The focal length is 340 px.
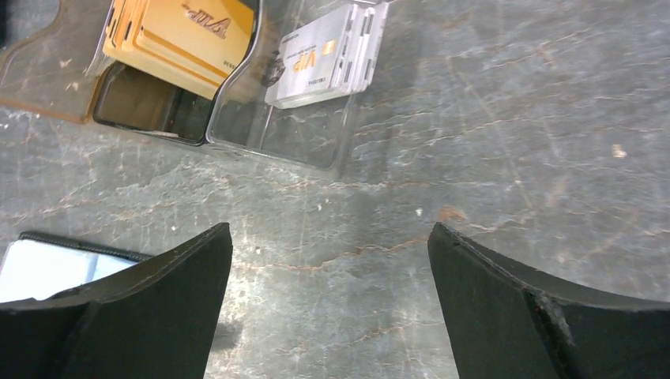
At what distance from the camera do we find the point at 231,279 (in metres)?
0.259

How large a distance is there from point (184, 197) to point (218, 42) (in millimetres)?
121

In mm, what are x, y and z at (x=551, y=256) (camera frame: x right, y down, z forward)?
(150, 45, 234)

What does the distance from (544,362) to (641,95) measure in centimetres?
26.6

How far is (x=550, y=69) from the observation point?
0.820 ft

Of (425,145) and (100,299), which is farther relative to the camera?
(425,145)

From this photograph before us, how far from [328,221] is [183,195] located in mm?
119

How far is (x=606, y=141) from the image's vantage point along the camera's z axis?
0.239m

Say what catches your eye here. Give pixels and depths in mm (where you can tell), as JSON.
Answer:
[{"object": "whitish cards", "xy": [320, 64], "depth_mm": 212}, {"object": "amber translucent compartment box", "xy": [35, 79], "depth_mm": 303}, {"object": "card holder", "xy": [48, 264], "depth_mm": 259}, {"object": "clear plastic tray", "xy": [304, 138]}, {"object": "orange cards", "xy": [186, 32], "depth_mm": 227}]

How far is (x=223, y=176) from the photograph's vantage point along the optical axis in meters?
0.270

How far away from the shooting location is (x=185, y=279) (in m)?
0.102

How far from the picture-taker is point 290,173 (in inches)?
10.39

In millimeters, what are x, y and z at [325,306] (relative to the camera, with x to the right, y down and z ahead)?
(-6, 84, 248)

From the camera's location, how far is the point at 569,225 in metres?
0.235

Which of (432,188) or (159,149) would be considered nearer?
(432,188)

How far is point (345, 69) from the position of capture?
19.9 cm

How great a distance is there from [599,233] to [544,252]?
3.9 centimetres

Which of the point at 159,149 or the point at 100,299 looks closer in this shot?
the point at 100,299
